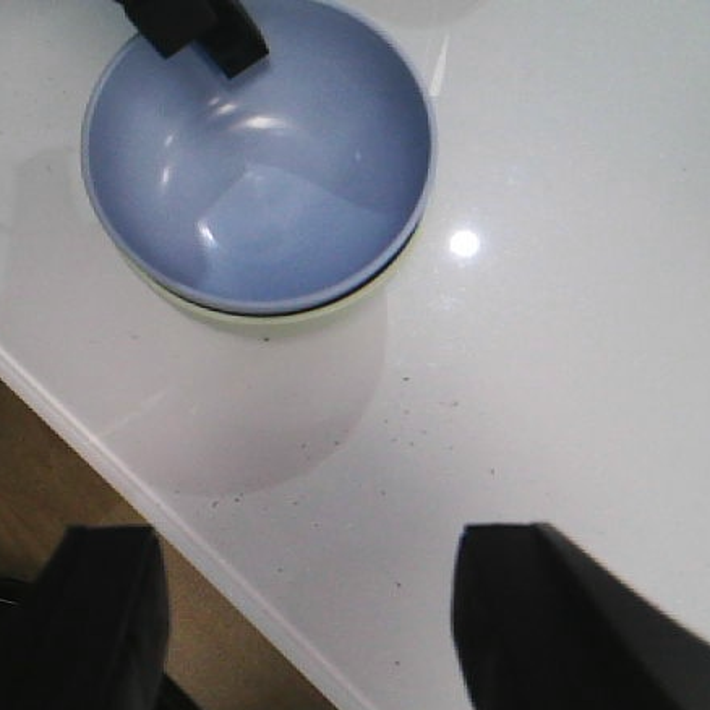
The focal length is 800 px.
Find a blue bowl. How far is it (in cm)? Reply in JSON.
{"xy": [261, 193], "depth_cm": 36.9}
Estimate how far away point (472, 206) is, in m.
0.39
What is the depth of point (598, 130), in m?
0.41
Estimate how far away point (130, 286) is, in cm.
37.3
